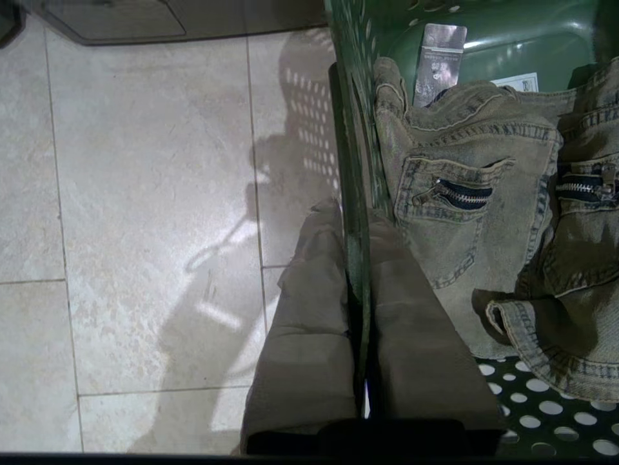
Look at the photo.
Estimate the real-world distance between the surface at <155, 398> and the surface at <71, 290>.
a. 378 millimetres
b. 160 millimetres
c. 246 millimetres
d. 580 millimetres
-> c
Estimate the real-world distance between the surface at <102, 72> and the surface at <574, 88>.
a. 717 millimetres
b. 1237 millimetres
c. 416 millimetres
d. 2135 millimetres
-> a
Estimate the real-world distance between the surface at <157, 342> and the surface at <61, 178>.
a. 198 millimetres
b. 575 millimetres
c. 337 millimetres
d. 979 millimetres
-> c
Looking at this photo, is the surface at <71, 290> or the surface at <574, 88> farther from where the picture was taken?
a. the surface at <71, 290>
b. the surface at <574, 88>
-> a
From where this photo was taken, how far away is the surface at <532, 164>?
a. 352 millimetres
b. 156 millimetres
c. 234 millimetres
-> a
